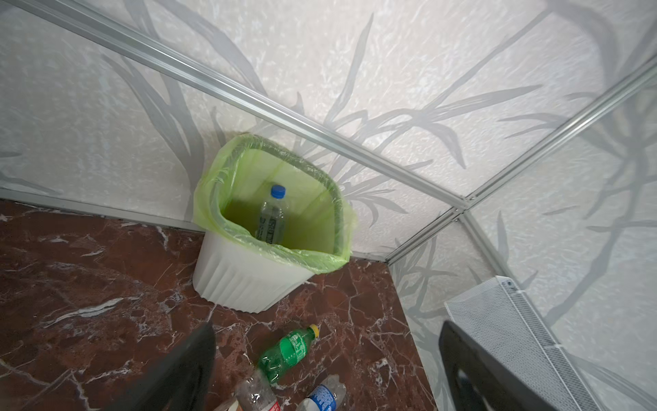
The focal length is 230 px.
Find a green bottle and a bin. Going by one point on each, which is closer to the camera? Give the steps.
Green bottle: pixel (281, 357), depth ≈ 50.2 cm
Bin: pixel (247, 273), depth ≈ 40.7 cm
Depths: 40.7 < 50.2
Closer to the camera: bin
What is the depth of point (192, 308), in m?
0.512
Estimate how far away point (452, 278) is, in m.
0.823
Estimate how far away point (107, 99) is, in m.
0.392
